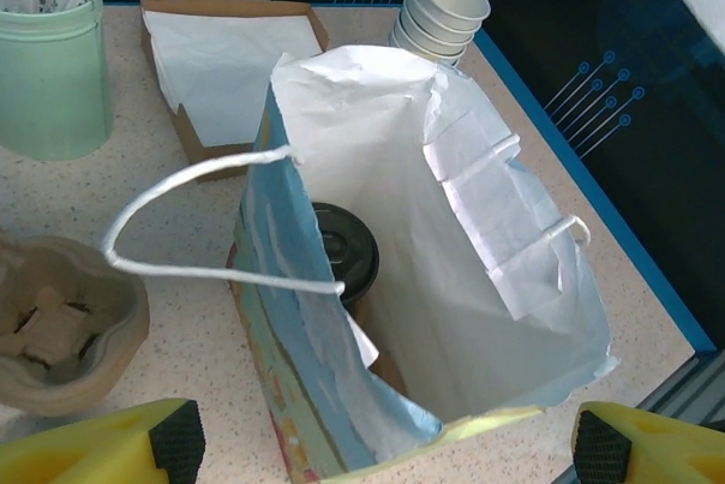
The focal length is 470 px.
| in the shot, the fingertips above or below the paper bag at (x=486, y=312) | Below. |
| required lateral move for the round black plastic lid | Left. |
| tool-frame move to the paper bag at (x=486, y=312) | Right: 6.6 cm, down: 10.1 cm and forward: 18.8 cm. |
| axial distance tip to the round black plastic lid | 25.8 cm. |
